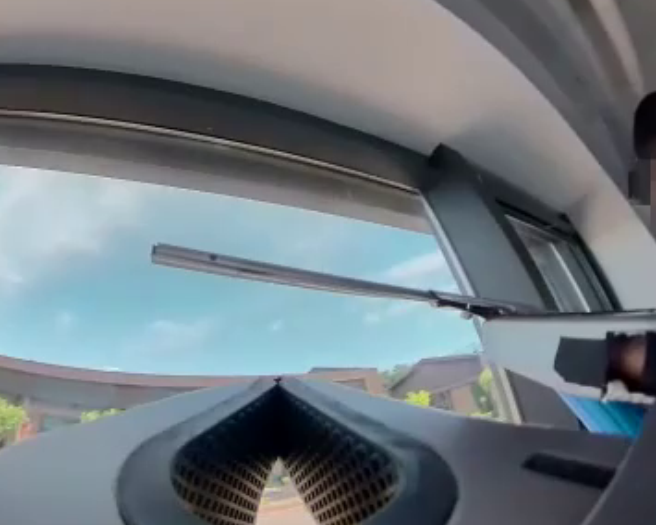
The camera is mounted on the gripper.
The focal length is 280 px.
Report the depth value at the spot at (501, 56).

Approximately 45.7 cm.

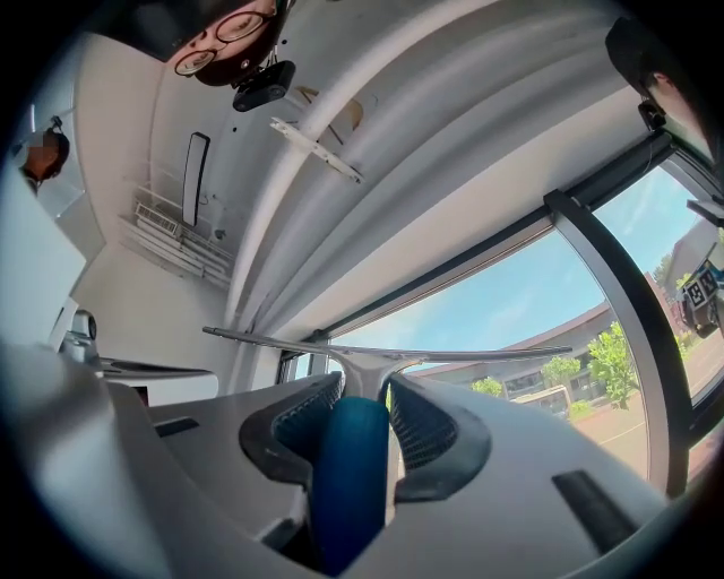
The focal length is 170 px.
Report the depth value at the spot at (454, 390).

Approximately 7.6 cm.

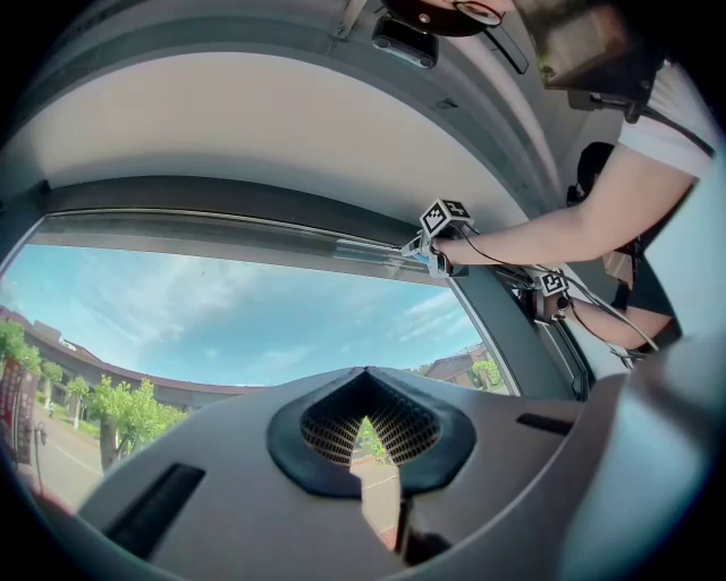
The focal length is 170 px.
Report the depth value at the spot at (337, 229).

Approximately 45.6 cm.

